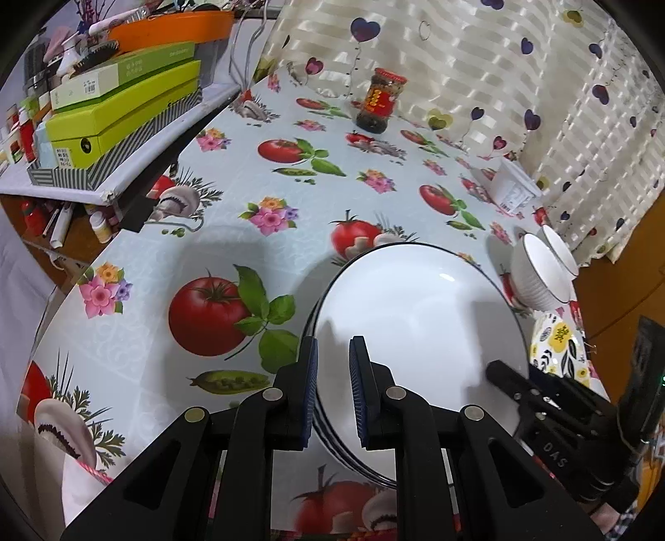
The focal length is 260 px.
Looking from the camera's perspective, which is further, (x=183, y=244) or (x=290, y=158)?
(x=290, y=158)

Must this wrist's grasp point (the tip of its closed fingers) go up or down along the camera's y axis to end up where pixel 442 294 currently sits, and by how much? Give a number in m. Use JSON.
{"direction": "up", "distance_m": 0.022}

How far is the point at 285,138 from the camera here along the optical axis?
35.1 cm

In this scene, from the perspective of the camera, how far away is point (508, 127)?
500 millimetres

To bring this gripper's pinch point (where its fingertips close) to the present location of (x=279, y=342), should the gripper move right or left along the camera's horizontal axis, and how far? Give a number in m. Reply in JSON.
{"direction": "left", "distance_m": 0.039}

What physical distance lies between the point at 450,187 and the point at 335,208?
26.2 centimetres

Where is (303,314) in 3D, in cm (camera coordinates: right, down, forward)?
(-2.2, 2.8, 20.6)

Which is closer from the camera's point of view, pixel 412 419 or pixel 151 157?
pixel 412 419

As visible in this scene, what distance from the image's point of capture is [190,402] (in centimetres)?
14.4

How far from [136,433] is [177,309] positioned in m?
0.105

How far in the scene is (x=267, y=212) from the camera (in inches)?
10.08

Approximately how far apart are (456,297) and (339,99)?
59.4 cm

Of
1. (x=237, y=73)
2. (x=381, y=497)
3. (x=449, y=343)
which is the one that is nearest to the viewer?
(x=381, y=497)

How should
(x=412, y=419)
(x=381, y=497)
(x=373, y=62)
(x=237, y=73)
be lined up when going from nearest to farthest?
(x=412, y=419), (x=381, y=497), (x=373, y=62), (x=237, y=73)

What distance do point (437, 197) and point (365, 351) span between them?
1.140 ft

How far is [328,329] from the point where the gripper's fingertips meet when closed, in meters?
0.028

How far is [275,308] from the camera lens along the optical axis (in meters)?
0.202

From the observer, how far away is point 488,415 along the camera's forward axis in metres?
0.062

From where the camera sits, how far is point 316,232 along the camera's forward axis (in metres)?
0.259

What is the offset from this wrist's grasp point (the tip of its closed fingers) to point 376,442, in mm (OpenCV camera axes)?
(14, 15, -64)

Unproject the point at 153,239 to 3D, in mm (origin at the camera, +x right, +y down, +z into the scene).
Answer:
(-171, -39, 202)

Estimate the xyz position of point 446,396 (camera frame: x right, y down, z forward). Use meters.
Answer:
(0.090, 0.091, 0.171)

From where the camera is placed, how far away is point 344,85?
0.502 meters

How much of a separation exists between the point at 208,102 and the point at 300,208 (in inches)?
15.46

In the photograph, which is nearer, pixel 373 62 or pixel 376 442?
pixel 376 442

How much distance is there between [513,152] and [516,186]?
325 millimetres

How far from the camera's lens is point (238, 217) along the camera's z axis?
0.795 ft
